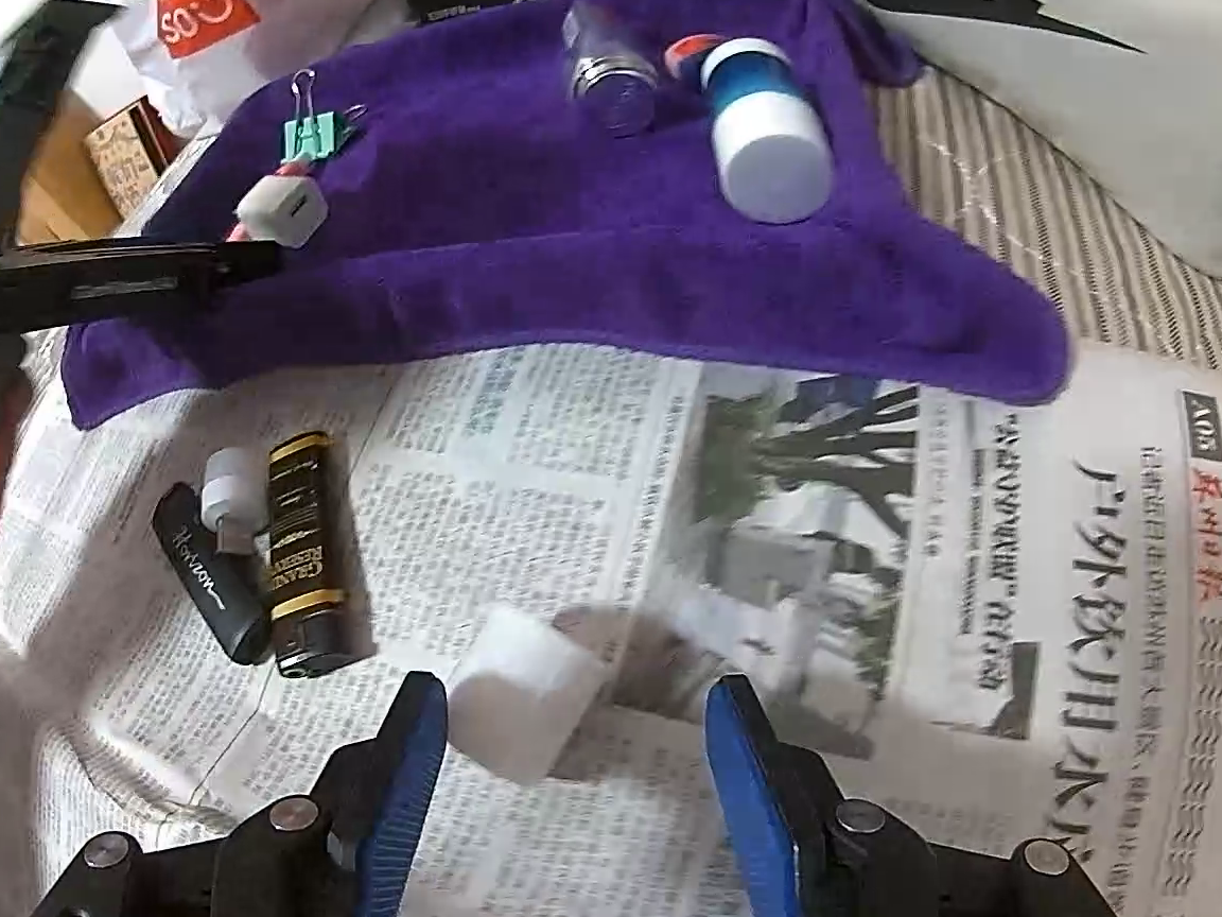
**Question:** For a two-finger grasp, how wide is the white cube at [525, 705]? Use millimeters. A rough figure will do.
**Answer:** It measures about 26mm.

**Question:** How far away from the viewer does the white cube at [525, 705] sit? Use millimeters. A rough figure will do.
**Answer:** 122mm from the camera.

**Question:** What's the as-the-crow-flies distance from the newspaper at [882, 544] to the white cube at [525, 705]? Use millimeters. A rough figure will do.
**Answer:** About 86mm apart.

